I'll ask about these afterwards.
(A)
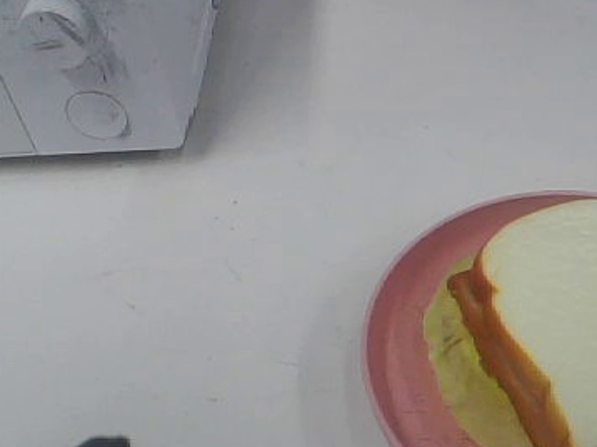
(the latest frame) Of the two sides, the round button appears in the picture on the left.
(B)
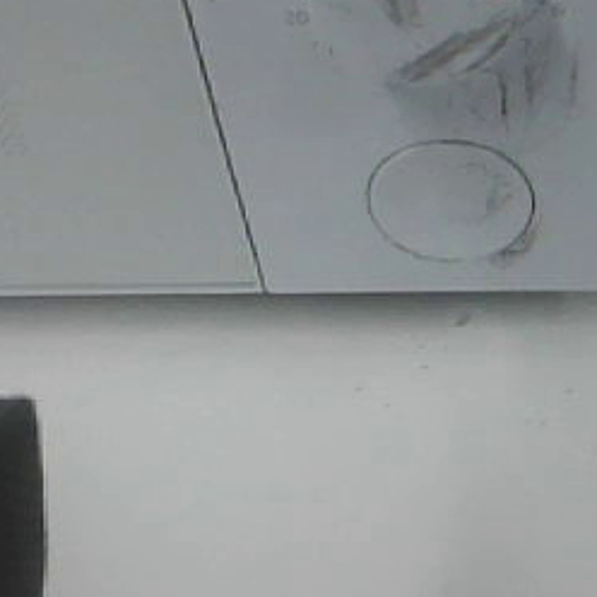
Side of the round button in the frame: right.
